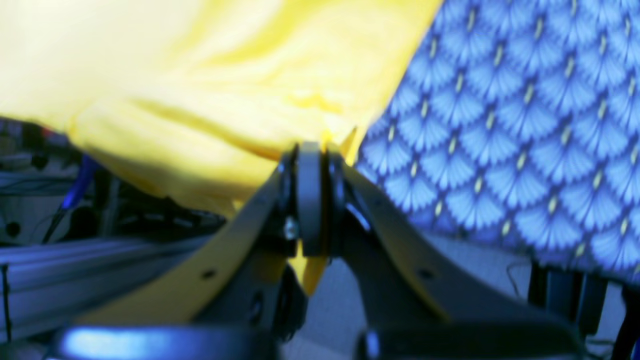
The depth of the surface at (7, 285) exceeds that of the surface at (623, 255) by 2.1 inches.
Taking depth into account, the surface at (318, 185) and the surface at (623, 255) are 7.4 inches apart.
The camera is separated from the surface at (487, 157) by 6.7 inches.
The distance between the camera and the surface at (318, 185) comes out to 3.7 inches.
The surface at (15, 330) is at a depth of 8.4 inches.
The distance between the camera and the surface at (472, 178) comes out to 6.8 inches.
